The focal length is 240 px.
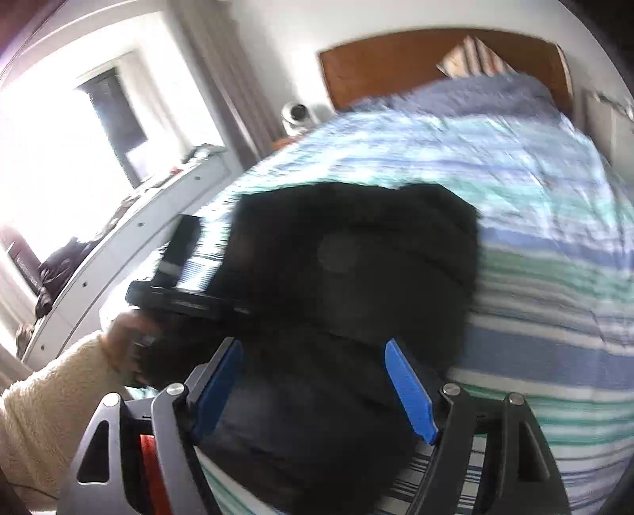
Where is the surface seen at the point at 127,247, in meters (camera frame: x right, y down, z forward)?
(-1.204, -0.172, 1.248)

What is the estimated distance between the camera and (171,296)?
178 mm

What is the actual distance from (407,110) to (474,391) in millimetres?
1280

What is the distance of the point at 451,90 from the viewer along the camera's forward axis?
2.655 feet

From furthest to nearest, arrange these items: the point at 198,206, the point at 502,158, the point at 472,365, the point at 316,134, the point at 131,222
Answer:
1. the point at 198,206
2. the point at 131,222
3. the point at 316,134
4. the point at 502,158
5. the point at 472,365

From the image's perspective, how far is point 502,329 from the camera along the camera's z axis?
7.15 inches

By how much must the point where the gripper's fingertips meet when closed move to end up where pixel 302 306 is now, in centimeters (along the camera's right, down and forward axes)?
(-1.1, -0.8, 9.2)

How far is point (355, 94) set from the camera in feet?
4.145

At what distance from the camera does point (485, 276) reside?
9.09 inches

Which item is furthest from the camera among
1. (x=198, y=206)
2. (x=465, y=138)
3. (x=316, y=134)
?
(x=198, y=206)

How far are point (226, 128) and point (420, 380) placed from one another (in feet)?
6.877

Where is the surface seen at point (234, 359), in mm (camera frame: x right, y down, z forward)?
(-36, 38, 102)

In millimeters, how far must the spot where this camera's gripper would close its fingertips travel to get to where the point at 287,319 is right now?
95

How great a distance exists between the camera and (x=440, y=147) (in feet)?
1.853

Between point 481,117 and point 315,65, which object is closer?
point 481,117

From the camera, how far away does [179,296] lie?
18.0 cm

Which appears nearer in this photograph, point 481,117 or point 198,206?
point 481,117

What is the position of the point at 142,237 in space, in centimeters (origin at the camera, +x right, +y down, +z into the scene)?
(-113.5, -24.2, 133.1)

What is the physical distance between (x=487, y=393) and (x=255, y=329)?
0.719ft

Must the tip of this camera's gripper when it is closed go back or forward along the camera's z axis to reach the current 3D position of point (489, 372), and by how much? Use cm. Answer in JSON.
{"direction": "forward", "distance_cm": 3.1}

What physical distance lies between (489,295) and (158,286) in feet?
1.075

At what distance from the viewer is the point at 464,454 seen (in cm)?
4.2

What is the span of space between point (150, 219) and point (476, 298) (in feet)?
5.751

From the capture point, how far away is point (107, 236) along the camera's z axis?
1.142 metres

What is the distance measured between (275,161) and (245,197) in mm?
747

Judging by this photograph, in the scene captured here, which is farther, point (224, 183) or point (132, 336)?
point (224, 183)

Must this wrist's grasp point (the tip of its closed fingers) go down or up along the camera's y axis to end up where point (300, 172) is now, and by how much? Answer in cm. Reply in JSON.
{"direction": "up", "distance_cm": 33.7}
